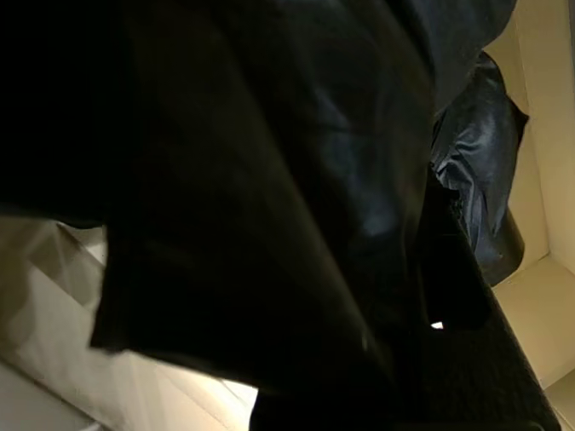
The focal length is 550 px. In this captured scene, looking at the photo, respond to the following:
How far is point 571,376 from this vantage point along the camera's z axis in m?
0.311

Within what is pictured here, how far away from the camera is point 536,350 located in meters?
0.319

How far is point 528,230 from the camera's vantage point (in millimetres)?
341

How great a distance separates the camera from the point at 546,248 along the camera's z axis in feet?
1.147

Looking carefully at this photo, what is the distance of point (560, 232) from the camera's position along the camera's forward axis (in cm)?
33.1
